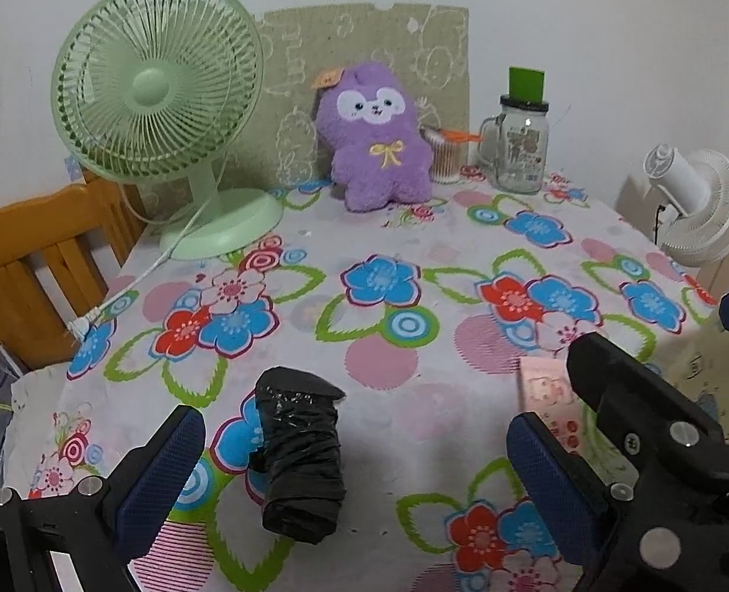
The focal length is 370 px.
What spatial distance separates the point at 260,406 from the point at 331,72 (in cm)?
45.8

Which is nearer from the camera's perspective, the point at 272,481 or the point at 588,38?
the point at 272,481

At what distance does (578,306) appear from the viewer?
0.294m

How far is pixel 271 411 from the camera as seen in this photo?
0.198m

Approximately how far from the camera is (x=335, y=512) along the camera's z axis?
156 millimetres

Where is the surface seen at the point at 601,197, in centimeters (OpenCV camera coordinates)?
(54.6, -23.0, 69.1)

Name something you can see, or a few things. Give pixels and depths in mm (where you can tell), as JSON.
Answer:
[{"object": "glass mug jar", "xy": [522, 146]}, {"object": "cotton swab cup", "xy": [446, 161], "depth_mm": 501}, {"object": "green desk fan", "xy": [160, 105], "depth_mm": 252}, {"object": "wooden chair", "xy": [0, 271]}, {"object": "purple plush toy", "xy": [377, 140], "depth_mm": 424}]

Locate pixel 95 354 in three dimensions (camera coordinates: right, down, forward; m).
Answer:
(-0.259, 0.055, 0.279)

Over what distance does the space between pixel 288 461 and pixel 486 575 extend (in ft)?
0.407

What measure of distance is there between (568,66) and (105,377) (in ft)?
2.701

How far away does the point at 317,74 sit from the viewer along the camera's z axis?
46.3 cm

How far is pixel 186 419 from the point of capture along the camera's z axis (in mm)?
100

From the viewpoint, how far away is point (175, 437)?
90 mm

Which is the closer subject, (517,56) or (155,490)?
(155,490)

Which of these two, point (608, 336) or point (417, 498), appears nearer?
point (417, 498)

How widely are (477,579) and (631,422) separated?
0.144m

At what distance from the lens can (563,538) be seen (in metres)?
0.064

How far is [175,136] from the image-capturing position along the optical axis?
0.923 feet
